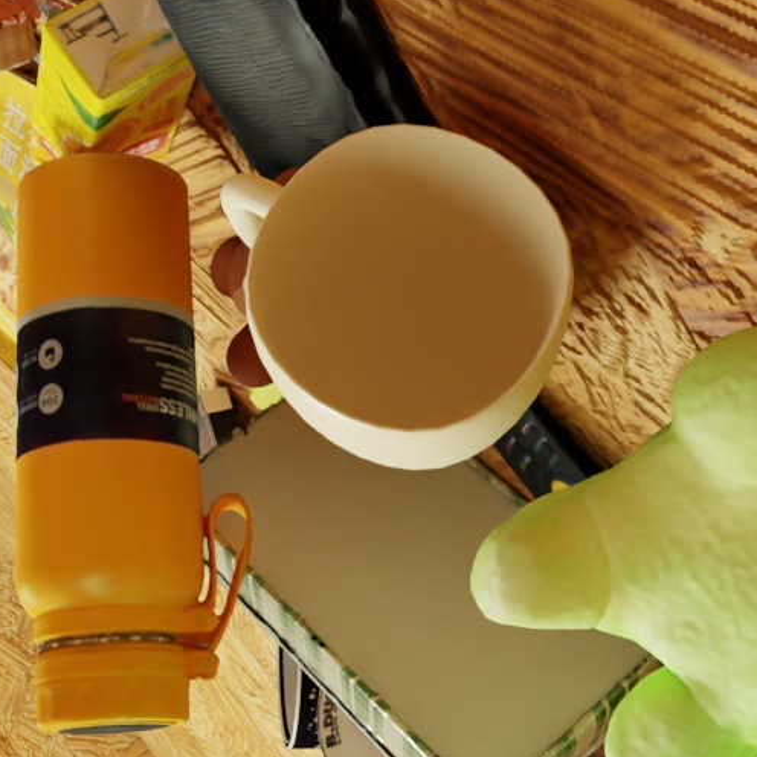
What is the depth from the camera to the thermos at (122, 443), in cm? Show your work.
Edge pixels: (125, 153), (122, 733)
Real size across the view ≈ 23.9 cm
Size in pixels = √((125 − 122)² + (733 − 153)²) = 580 px
Focal length ≈ 1400 px
Distance = focal length × real size / size in pixels = 1400 × 23.9 / 580 = 57.7 cm
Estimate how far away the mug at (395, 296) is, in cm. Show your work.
Edge pixels: (241, 287), (573, 287)
Real size across the view ≈ 10.9 cm
Size in pixels = 573 − 241 = 332 px
Distance = focal length × real size / size in pixels = 1400 × 10.9 / 332 = 46.0 cm
